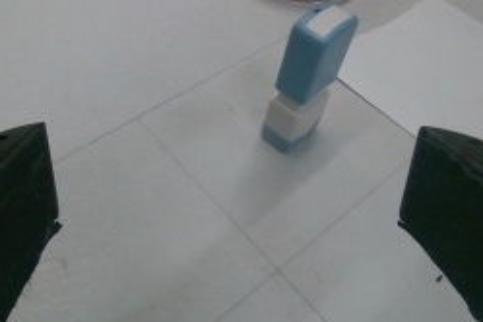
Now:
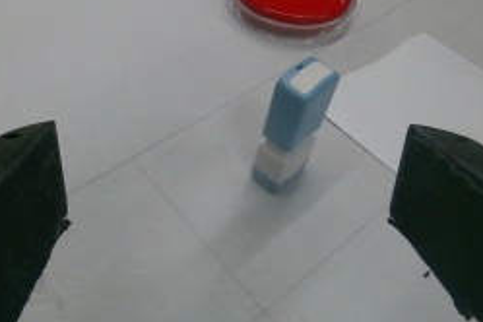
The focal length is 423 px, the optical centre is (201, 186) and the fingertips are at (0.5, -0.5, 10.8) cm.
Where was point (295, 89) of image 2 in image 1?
[312, 33]
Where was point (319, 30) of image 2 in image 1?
out of view
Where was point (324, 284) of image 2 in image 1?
[340, 242]
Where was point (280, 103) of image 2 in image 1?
[295, 50]
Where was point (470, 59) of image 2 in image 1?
out of view
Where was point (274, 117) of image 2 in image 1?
[288, 67]
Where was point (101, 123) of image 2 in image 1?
[104, 83]
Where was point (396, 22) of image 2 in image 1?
out of view
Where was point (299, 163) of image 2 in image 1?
[312, 120]
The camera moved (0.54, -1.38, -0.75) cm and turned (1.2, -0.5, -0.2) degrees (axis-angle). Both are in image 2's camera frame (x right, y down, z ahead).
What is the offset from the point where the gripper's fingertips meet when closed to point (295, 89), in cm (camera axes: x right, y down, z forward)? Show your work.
In image 1: (312, 33)
Lens distortion: small
Corrected for the turn = (312, 33) rotated by (-1.2, 0.5, 0.2) degrees = (316, 43)
Shift in y = 43 - 89 = -46 px
Pixels from centre = 43 - 186 = -143 px
Depth = (focal length × move down - pixels from centre × move ahead) / shift = (423 × (-1.38) - (-143) × (-0.75)) / (-46) = (-583.74 - 107.25) / (-46) = -690.99 / (-46) = 15.0 cm
Right of the camera = (x - centre x) × depth / focal length = (295 - 201) × 15.0 / 423 = 3.3 cm
Down from the camera = (y - centre y) × depth / focal length = (89 - 186) × 15.0 / 423 = -3.4 cm
Offset = (right, down, depth) - fingertips = (3.3, -3.4, 15.0) - (0.5, -0.5, 10.8) = (2.8, -2.9, 4.2) cm
Between the fingers? no
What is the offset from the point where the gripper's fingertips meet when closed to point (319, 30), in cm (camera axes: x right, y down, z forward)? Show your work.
In image 1: out of view, so can't triangulate
Depth ≈ 24.6 cm
Right of the camera = (x - centre x) × depth / focal length = (319 - 201) × 24.6 / 423 = 6.9 cm
Down from the camera = (y - centre y) × depth / focal length = (30 - 186) × 24.6 / 423 = -9.1 cm
Offset = (right, down, depth) - fingertips = (6.9, -9.1, 24.6) - (0.5, -0.5, 10.8) = (6.4, -8.6, 13.8) cm
Between the fingers? no
